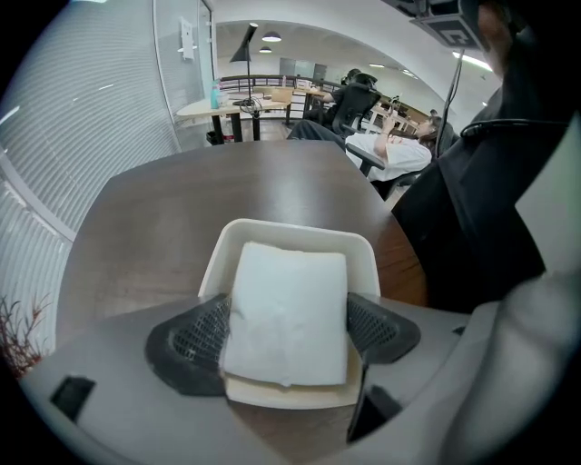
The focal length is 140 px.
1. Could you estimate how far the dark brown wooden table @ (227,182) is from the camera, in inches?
9.0 inches
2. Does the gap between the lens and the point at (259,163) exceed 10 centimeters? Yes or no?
Yes
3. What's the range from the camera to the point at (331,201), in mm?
223 millimeters
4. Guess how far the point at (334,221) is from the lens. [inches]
7.9 inches
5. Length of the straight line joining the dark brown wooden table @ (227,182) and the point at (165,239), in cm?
14.0 centimeters
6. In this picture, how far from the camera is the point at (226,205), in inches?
7.8 inches
